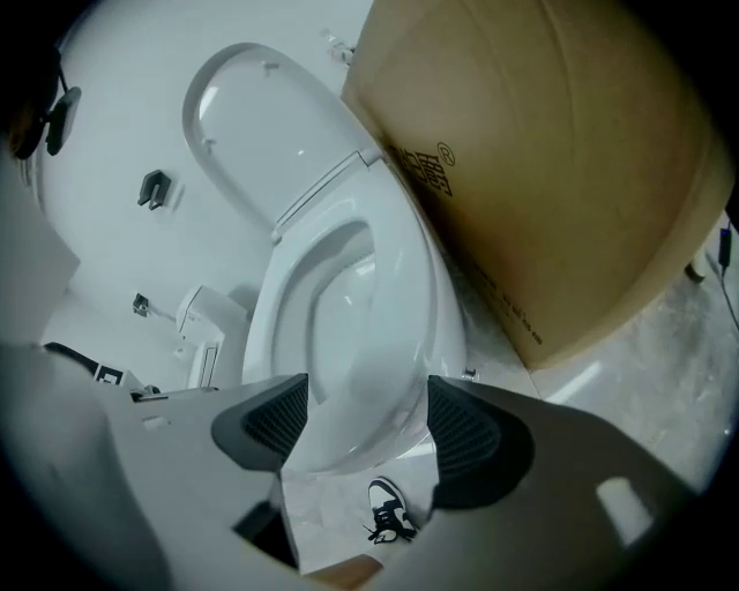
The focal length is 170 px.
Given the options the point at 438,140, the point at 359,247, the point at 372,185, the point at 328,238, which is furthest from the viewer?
the point at 359,247

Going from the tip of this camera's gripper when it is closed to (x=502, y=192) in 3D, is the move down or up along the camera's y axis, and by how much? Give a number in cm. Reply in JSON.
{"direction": "up", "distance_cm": 15.3}

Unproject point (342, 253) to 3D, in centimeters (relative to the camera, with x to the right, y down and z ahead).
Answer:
(-6.0, -9.1, 40.9)

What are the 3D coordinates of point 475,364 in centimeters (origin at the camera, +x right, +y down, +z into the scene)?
(36.1, 24.5, 50.7)

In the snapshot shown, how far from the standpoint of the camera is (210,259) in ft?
2.505

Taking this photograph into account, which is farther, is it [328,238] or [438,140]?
[328,238]

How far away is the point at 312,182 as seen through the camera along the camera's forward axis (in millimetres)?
397

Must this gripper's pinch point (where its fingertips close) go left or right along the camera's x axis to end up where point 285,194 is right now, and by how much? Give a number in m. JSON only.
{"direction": "left", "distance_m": 0.216}

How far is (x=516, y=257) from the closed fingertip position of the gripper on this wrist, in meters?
0.243

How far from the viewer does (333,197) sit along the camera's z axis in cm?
36.2

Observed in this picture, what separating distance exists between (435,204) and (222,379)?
3.288 feet

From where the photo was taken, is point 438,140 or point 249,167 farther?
point 249,167

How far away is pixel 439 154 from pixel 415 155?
0.295ft

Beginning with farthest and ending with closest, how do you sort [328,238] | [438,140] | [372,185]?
1. [328,238]
2. [372,185]
3. [438,140]

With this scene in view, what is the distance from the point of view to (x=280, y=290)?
355 mm

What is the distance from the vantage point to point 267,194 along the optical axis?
1.343ft

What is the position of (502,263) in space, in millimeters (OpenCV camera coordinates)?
(222, -45, 242)

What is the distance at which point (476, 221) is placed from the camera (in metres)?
0.236

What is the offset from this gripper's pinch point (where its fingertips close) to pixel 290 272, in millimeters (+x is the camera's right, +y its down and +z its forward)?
(-162, -93, 255)

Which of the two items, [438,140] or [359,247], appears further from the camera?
[359,247]

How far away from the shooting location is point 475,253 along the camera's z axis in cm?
34.0

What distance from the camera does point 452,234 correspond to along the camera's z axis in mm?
413

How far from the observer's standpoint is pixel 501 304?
35.9 centimetres

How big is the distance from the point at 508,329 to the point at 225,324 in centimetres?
114.7

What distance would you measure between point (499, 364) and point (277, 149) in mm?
885

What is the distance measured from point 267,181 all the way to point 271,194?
37mm

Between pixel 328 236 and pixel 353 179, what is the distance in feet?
0.462
